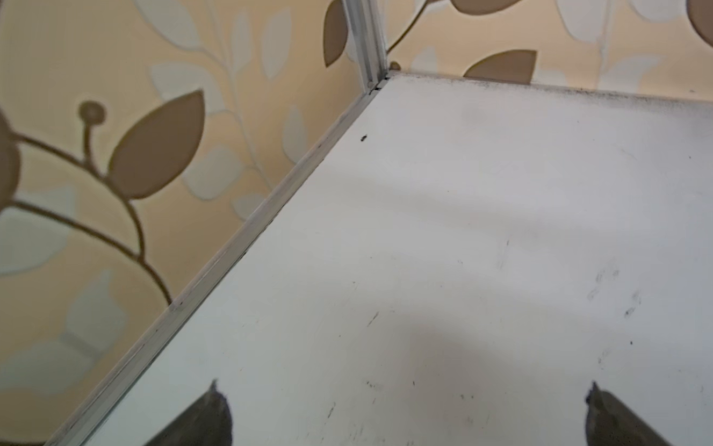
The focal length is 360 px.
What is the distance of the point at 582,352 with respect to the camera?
0.728 feet

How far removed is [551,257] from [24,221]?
384 millimetres

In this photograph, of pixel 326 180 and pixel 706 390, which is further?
pixel 326 180

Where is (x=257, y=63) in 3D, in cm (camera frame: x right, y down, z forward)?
(-10.5, -16.5, 41.0)

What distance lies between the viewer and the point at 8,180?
0.274m

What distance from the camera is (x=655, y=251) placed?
25.0cm

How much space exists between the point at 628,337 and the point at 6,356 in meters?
0.433

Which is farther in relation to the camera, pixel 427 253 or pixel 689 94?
pixel 689 94

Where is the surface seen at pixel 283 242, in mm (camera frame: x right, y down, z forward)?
(-64, 16, 351)

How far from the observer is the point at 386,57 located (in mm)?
558

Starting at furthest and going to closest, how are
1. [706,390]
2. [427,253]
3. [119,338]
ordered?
[119,338] → [427,253] → [706,390]

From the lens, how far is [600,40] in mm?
380

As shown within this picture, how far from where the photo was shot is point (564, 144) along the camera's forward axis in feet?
1.137

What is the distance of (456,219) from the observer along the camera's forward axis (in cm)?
31.8

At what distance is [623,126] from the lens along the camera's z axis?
342mm

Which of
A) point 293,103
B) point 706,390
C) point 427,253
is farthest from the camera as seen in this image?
point 293,103

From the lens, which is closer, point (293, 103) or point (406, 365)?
point (406, 365)

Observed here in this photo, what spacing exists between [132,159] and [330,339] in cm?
22.0

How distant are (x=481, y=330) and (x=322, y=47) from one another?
15.88 inches

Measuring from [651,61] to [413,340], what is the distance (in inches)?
16.04

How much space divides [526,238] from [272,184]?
31.6cm

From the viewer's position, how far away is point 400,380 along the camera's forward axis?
9.61 inches

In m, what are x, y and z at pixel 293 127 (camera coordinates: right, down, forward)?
(-0.078, -0.117, 0.481)
